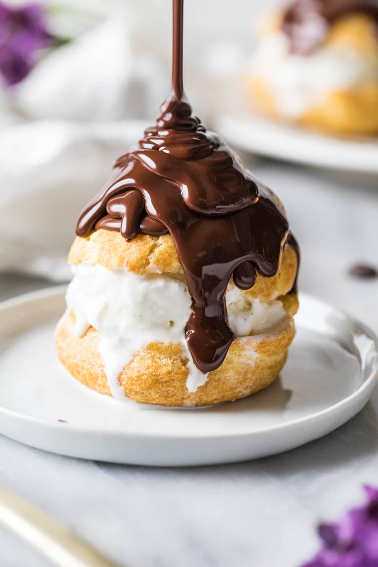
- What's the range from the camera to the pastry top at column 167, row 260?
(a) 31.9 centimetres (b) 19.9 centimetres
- (a) 31.9 centimetres
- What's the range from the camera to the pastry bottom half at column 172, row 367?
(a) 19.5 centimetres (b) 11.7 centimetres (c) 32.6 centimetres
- (c) 32.6 centimetres
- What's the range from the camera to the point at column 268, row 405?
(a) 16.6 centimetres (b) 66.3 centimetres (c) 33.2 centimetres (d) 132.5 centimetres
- (c) 33.2 centimetres
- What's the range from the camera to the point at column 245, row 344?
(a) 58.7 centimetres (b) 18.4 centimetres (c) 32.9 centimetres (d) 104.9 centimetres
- (c) 32.9 centimetres
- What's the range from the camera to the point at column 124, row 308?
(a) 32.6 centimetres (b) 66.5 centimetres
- (a) 32.6 centimetres
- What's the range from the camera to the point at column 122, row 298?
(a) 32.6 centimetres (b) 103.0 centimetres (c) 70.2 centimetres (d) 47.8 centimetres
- (a) 32.6 centimetres
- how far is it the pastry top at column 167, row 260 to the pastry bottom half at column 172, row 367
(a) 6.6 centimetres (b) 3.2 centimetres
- (b) 3.2 centimetres
